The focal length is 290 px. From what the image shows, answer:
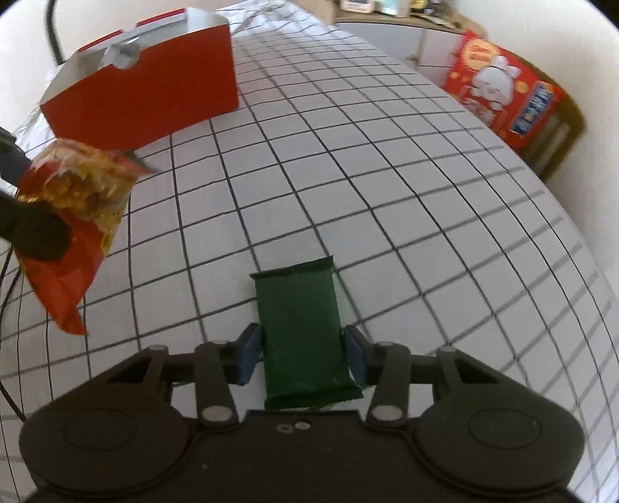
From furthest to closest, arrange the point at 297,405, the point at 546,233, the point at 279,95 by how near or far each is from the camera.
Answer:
the point at 279,95 → the point at 546,233 → the point at 297,405

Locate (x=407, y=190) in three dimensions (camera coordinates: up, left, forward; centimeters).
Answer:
(6.2, -8.8, 23.0)

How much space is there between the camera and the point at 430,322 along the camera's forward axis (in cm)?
17.6

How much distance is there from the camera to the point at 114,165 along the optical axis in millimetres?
88

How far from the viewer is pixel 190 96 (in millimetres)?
240

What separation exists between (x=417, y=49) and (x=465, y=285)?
0.773 m

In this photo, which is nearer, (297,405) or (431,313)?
(297,405)

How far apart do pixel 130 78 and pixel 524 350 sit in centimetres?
40.3

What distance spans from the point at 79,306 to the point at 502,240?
355mm

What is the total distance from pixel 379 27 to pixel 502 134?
17.84 inches

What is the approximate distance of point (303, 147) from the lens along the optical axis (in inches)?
10.02

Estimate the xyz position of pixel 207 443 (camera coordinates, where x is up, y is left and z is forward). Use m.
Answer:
(-0.035, 0.019, 0.047)

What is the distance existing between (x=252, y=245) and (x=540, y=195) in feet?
1.041

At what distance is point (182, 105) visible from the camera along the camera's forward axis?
24.3 cm

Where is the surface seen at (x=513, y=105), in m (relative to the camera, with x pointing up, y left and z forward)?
(0.442, -0.582, 0.550)

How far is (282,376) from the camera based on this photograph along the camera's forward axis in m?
0.133

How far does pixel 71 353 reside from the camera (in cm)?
15.5

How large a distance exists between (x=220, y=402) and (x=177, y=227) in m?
0.179

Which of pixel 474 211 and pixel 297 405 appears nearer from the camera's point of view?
pixel 297 405

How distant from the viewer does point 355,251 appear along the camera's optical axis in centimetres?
20.1

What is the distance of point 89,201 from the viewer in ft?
0.285

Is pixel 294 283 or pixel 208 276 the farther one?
pixel 208 276

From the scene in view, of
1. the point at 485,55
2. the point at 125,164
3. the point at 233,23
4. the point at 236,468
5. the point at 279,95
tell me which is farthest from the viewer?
the point at 485,55
